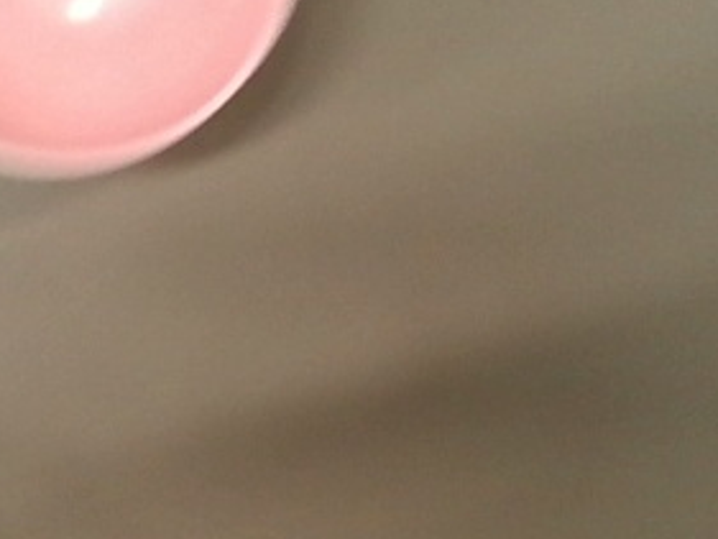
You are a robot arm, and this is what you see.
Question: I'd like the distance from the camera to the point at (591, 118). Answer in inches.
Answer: Around 13.5 inches

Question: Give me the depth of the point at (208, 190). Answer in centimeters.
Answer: Around 32.9 centimeters

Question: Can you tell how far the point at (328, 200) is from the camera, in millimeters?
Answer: Around 335 millimeters

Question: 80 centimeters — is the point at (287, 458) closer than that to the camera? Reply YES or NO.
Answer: YES

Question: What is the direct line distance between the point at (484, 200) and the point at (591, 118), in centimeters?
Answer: Around 4.4 centimeters

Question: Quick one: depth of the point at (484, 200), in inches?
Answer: Around 13.4 inches

